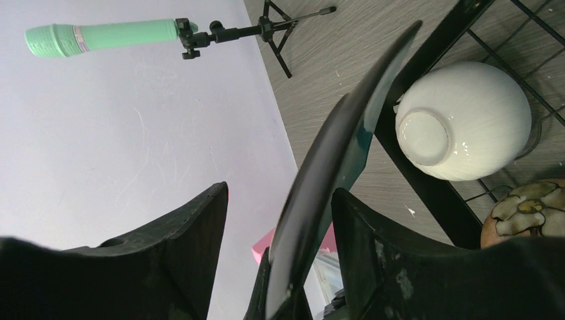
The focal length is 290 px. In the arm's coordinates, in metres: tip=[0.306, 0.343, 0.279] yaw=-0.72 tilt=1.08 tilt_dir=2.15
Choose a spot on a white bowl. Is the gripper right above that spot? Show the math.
White bowl: pixel (464, 116)
Spot straight below the gripper: (505, 108)
Gap right in the image: about -0.015 m
Gap up in the image: about -0.008 m
Image right, in the arm's axes = (cos(yaw), sin(yaw)) = (cos(-0.72), sin(-0.72)) = (0.752, -0.659)
Image up, in the arm's axes = (-sin(yaw), cos(yaw)) = (0.659, 0.752)
Move = gap right * image right + gap up * image up = -0.015 * (0.752, -0.659) + (-0.008) * (0.659, 0.752) = (-0.017, 0.004) m
Target = tip + move = (0.306, 0.343) + (-0.017, 0.004) = (0.289, 0.347) m
Length of the move = sqrt((-0.017)^2 + 0.004^2) = 0.017 m
Lined up (within 0.02 m)? 0.017 < 0.02, so yes
